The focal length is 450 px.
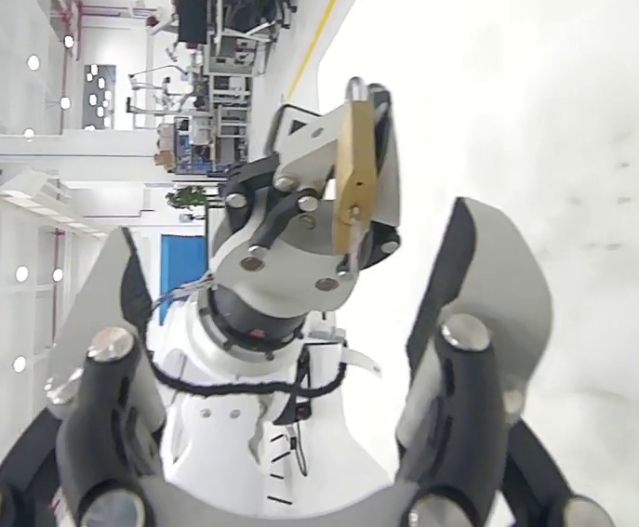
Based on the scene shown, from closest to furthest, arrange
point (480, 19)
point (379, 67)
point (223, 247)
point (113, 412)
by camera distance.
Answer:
1. point (113, 412)
2. point (223, 247)
3. point (480, 19)
4. point (379, 67)

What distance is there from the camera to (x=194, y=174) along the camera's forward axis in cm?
583.5

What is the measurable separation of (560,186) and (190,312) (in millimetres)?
258

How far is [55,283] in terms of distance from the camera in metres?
6.657

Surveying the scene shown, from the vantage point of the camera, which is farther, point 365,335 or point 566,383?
point 365,335

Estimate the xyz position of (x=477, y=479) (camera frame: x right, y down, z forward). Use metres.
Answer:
(0.029, 0.039, 0.087)

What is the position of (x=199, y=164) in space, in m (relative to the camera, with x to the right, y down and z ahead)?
(-1.605, -1.364, 5.932)

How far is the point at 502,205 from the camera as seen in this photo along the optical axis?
0.341 m

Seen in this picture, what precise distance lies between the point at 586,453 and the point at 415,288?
0.724ft

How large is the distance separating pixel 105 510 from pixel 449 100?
396 millimetres

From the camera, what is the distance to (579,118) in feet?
0.878

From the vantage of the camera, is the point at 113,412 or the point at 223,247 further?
the point at 223,247

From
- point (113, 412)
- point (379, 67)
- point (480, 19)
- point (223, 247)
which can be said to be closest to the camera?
point (113, 412)

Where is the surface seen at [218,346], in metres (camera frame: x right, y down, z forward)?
(-0.069, 0.058, 0.312)

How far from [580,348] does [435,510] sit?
0.251 metres

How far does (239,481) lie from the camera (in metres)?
0.399

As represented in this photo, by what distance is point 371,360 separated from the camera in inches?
24.24

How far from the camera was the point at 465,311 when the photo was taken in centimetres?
10.8

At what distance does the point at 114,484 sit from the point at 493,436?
0.071 metres

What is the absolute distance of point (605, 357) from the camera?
275 millimetres

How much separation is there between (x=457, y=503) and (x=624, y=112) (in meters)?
0.239

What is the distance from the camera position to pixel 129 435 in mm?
91
